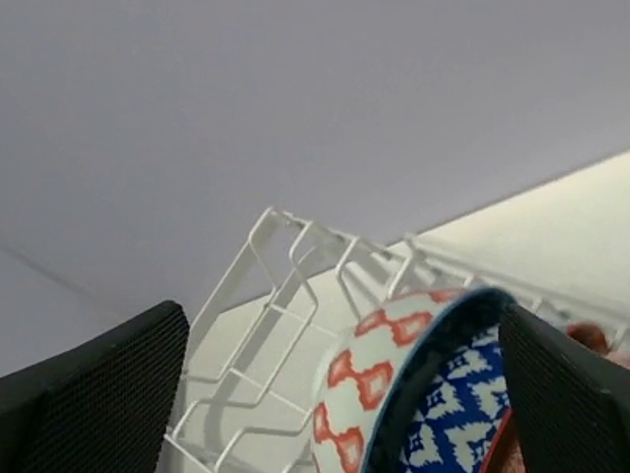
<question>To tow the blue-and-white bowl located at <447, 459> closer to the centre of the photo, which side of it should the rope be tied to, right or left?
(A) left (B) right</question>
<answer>A</answer>
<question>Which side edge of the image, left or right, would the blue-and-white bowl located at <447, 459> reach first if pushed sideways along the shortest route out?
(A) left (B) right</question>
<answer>B</answer>
